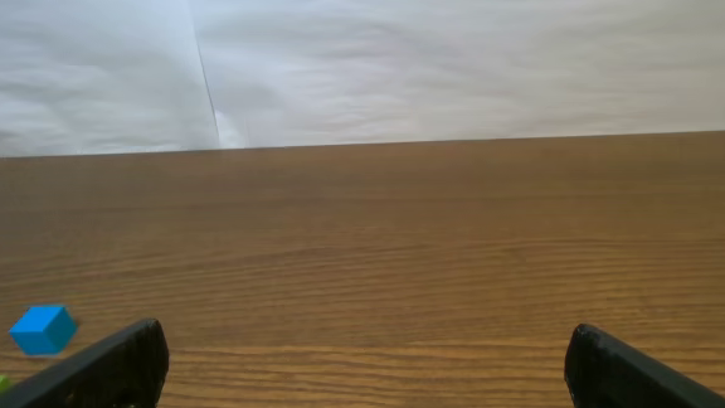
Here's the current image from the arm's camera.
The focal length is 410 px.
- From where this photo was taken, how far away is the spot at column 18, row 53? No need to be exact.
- 0.58 m.
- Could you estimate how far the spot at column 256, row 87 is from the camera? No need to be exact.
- 0.60 m.
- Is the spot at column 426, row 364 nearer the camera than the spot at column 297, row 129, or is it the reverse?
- The spot at column 426, row 364.
